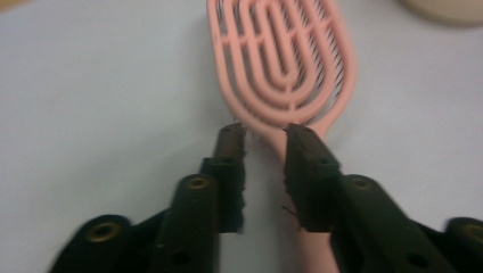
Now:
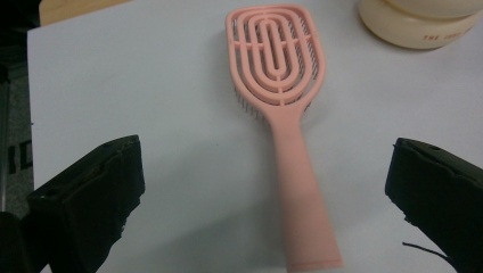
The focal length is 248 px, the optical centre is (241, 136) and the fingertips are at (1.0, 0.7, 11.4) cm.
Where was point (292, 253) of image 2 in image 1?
out of view
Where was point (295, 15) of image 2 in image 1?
out of view
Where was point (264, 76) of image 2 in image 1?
[268, 87]
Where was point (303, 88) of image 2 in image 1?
[325, 100]
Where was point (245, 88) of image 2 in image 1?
[242, 107]
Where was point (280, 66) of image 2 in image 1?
[290, 69]
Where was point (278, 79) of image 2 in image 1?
[288, 88]
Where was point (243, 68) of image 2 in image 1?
[236, 77]
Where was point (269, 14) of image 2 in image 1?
out of view
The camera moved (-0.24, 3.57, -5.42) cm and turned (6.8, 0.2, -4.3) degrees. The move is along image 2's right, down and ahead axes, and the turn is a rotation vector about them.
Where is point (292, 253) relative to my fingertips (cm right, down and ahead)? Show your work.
Match in image 1: out of view, so can't triangulate
Depth by eye ~ 13.3 cm
Right of the camera = (x - centre x) * depth / focal length = (292 - 241) * 13.3 / 248 = 2.7 cm
Down from the camera = (y - centre y) * depth / focal length = (253 - 136) * 13.3 / 248 = 6.3 cm
From the fingertips = (right, down, depth) - fingertips = (2.7, 6.3, 13.3) - (1.0, 0.7, 11.4) = (1.7, 5.6, 1.9) cm
Between the fingers? no
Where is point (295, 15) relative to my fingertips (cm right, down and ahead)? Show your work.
Match in image 1: out of view, so can't triangulate
Depth by eye ~ 20.4 cm
Right of the camera ~ 4.5 cm
Down from the camera ~ -10.1 cm
From the fingertips = (right, down, depth) - fingertips = (4.5, -10.1, 20.4) - (1.0, 0.7, 11.4) = (3.5, -10.8, 9.0) cm
Between the fingers? no
